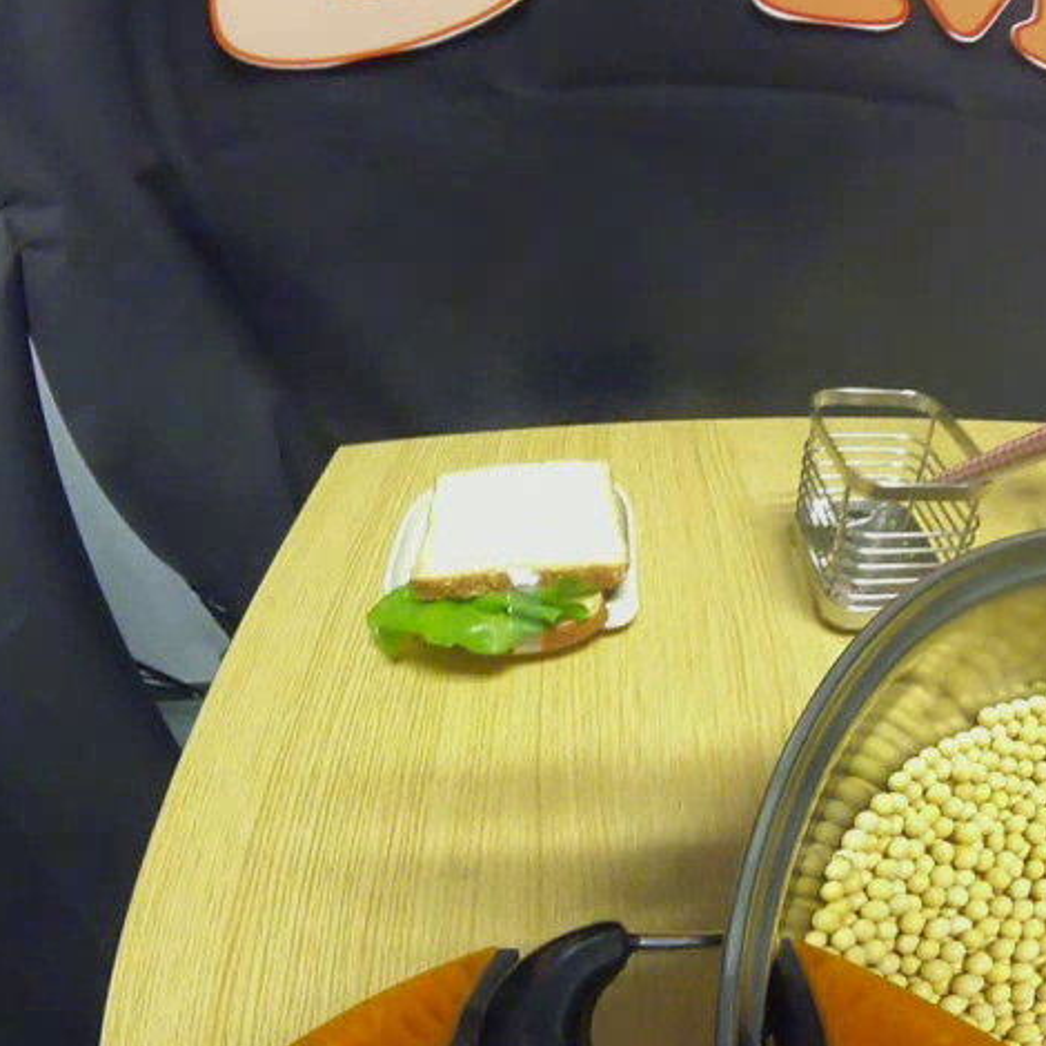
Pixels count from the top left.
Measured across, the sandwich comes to eleven centimetres.
